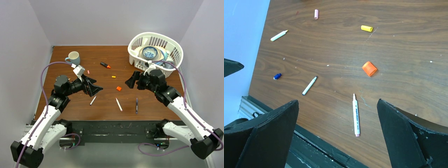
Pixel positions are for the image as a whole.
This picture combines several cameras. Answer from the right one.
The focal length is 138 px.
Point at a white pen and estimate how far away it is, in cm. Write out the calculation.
Pixel: (309, 85)
Edges: (302, 95), (317, 75)
Size in pixels = sqrt((317 - 302)^2 + (95 - 75)^2) = 25 px
Physical size ≈ 8.7 cm
Distance = focal length * physical size / size in pixels = 138 * 8.7 / 25 = 48.0 cm
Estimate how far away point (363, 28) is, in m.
0.380
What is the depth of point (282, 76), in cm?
56.1
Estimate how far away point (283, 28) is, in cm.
58.9
